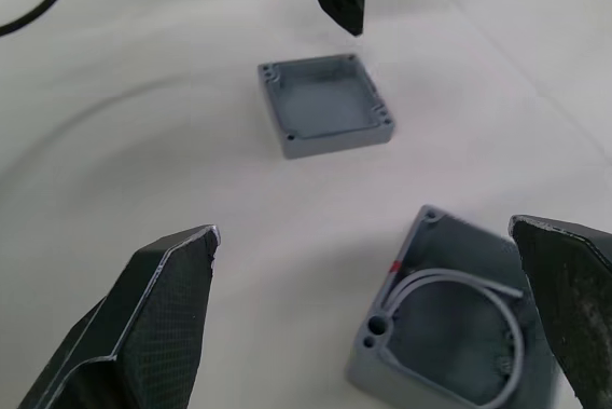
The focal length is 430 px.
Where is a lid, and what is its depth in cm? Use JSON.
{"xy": [323, 101], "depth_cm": 27.5}
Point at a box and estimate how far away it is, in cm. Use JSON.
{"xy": [459, 342], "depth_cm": 18.9}
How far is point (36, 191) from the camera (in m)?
0.222
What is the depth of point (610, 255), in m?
0.071
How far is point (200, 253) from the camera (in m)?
0.093
